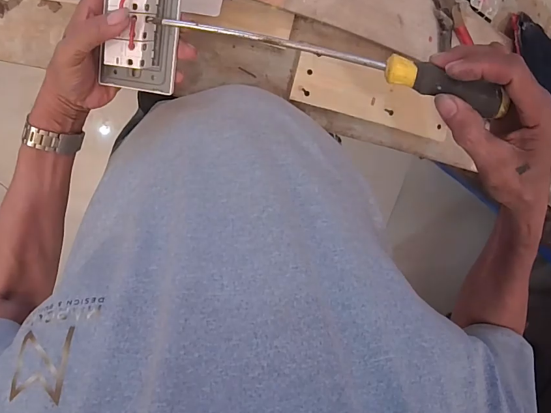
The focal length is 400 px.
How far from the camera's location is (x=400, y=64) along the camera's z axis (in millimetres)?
269

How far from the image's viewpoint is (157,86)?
338mm

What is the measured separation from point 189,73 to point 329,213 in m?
0.321

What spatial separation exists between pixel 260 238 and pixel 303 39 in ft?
1.141

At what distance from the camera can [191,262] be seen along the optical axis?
236mm

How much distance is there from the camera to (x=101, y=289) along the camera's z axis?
0.758 ft

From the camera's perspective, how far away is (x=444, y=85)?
0.266m

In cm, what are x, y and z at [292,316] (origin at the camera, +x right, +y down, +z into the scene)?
(1.1, 6.1, 21.9)

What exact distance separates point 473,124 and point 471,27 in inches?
12.47

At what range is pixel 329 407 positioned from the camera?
7.25 inches

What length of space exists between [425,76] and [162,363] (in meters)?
0.250

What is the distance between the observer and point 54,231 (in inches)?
15.17

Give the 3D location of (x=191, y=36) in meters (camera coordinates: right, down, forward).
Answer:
(-0.107, -0.223, 0.485)

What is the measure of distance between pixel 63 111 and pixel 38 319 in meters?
0.215

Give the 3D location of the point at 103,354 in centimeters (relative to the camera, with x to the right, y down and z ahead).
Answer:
(-9.0, 8.6, 19.7)

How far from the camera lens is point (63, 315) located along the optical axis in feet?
0.713

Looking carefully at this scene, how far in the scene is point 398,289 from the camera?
26.6 centimetres
